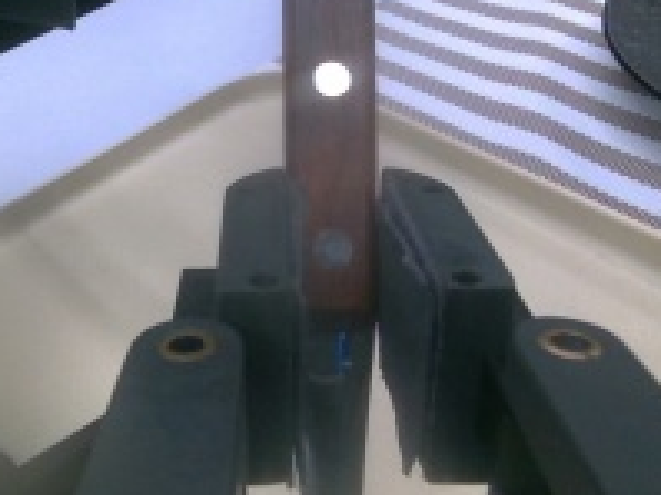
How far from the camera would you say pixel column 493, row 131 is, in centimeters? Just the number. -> 28.6
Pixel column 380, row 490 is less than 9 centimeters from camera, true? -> No.
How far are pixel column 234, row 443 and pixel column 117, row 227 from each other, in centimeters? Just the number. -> 24.3
